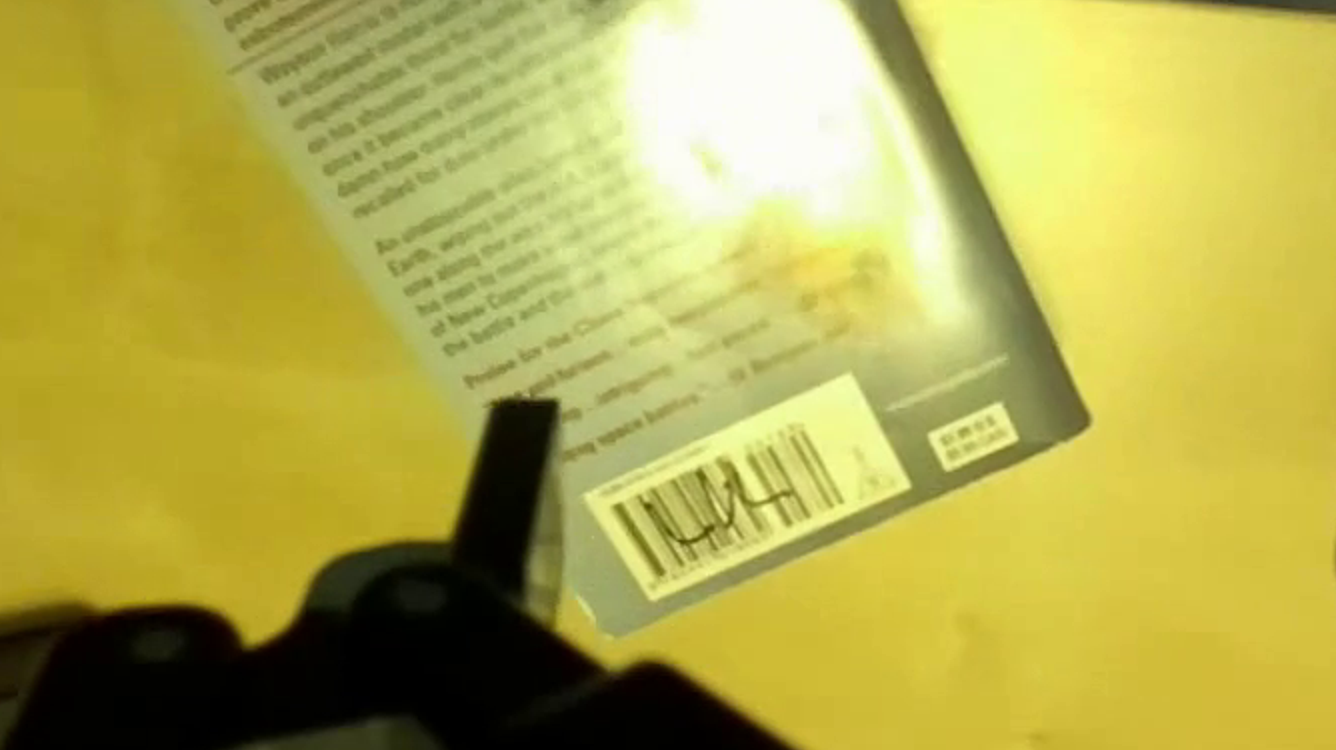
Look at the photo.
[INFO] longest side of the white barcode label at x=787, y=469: 58 millimeters
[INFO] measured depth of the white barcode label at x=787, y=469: 285 millimeters
